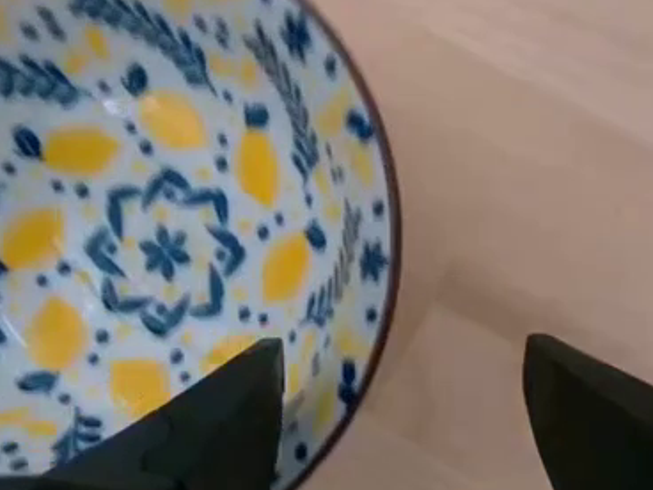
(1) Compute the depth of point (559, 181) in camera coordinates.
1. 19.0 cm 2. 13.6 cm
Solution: 2
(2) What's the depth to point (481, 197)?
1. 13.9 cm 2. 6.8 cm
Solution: 1
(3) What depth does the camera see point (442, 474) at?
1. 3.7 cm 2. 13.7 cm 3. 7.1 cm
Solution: 2
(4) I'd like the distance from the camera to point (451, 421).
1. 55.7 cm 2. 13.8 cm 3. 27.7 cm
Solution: 2
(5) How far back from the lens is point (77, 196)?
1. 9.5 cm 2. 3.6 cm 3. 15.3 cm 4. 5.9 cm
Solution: 3
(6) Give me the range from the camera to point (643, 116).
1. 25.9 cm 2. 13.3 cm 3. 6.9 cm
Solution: 2
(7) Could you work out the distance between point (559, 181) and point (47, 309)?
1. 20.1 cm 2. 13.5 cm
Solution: 2
